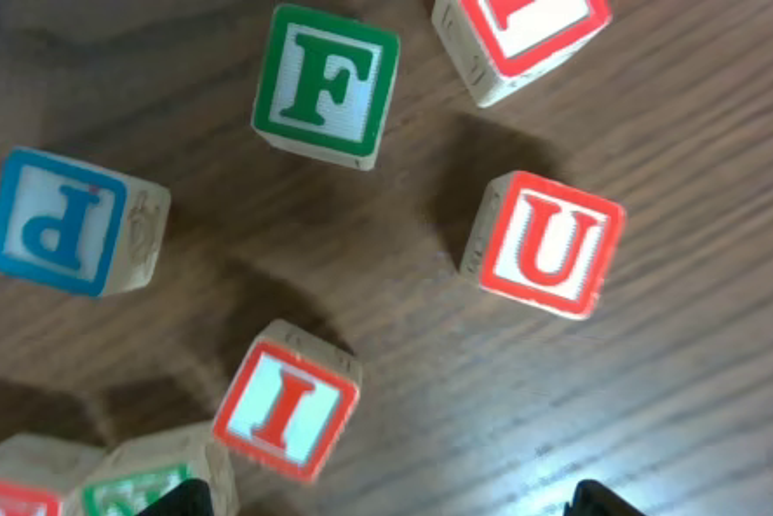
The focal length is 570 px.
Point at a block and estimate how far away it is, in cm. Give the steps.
Position in the image: (329, 68)
Edge pixels: (261, 72), (388, 102)
Apparent span = sqrt((388 - 261)**2 + (102 - 72)**2) = 130 px
Actual span ~ 3.0 cm
Depth = focal length * actual span / apparent span = 570 * 3.0 / 130 = 13.2 cm
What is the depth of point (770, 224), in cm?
17.0
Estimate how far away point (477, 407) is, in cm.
17.6
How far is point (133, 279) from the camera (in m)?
0.15
